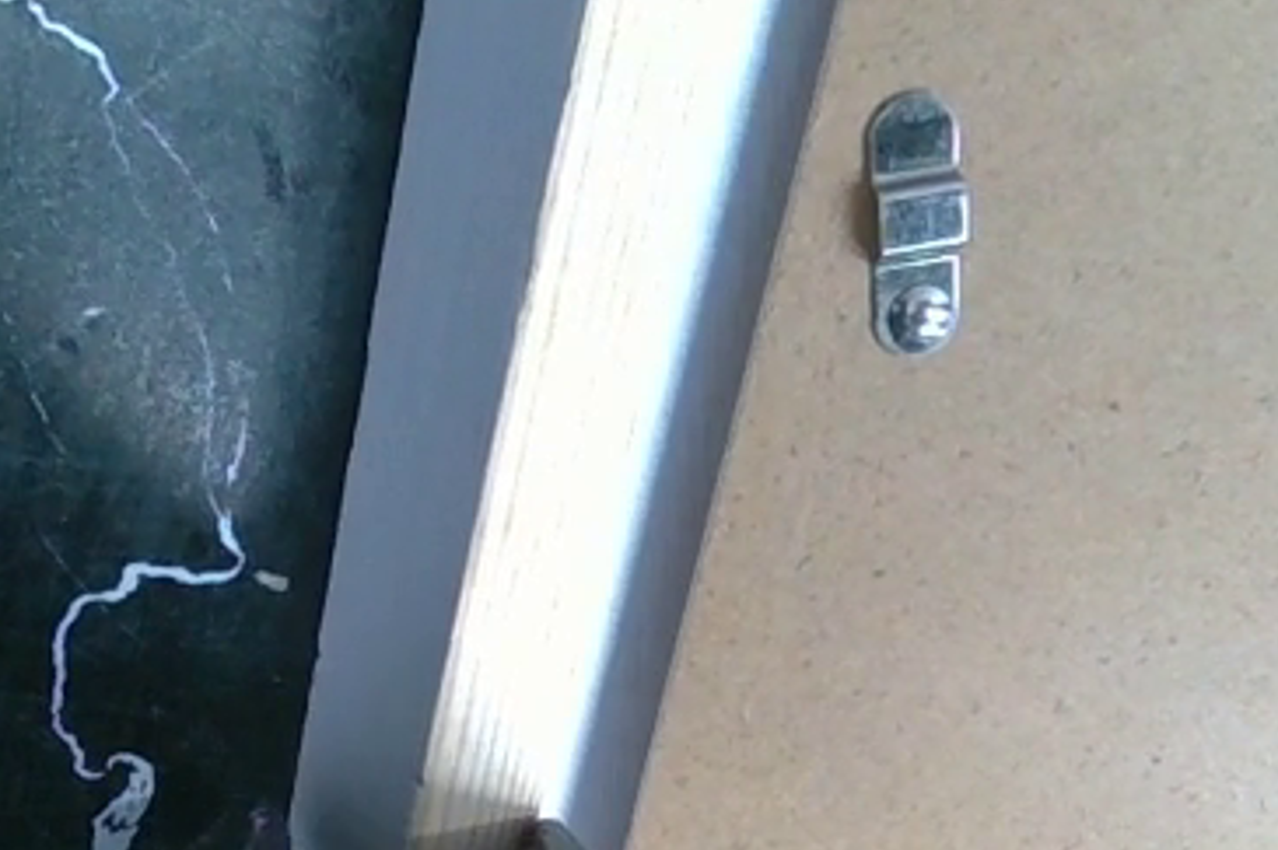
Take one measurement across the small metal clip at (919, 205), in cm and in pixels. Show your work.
Physical size ≈ 2.6 cm
Edges: (916, 89), (923, 354)
Apparent size = √((923 − 916)² + (354 − 89)²) = 265 px
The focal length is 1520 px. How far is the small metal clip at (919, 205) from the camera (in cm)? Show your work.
Distance = focal length × physical size / apparent size = 1520 × 2.6 / 265 = 14.9 cm
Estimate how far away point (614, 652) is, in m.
0.150
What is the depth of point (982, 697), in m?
0.179
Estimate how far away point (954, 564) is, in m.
0.169
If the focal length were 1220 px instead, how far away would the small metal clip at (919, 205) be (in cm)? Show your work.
Distance = focal length × physical size / apparent size = 1220 × 2.6 / 265 = 12.0 cm
